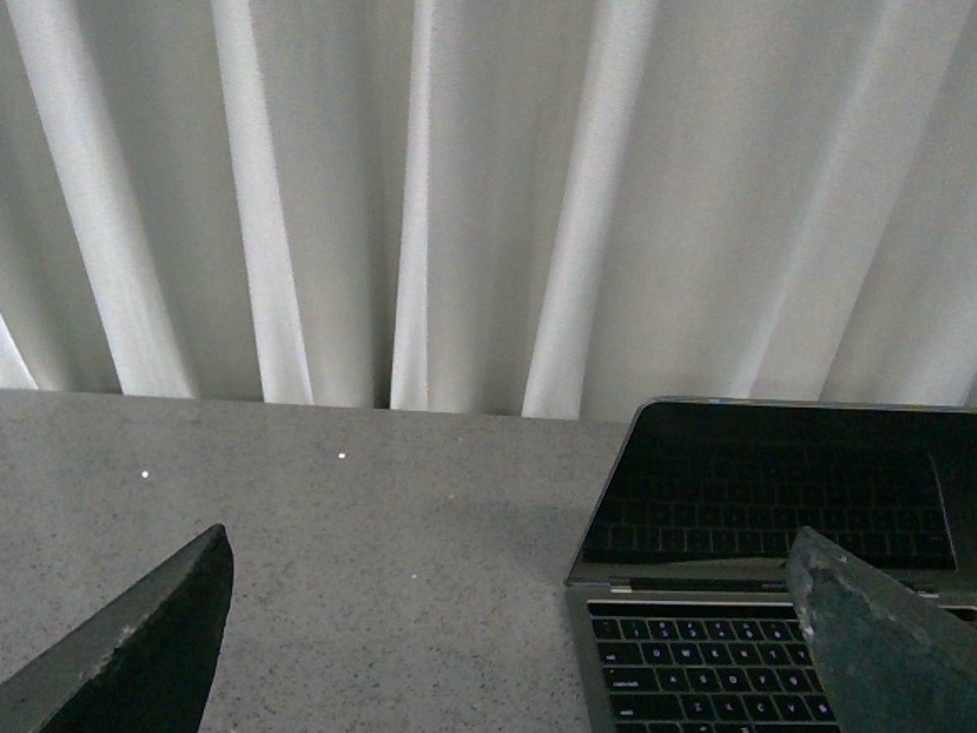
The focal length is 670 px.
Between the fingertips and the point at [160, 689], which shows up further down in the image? the point at [160, 689]
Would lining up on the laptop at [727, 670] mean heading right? yep
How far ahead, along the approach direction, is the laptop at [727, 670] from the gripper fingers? 194 mm
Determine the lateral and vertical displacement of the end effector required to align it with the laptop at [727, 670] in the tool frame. 166 mm to the right, then 271 mm down
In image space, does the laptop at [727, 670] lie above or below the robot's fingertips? below
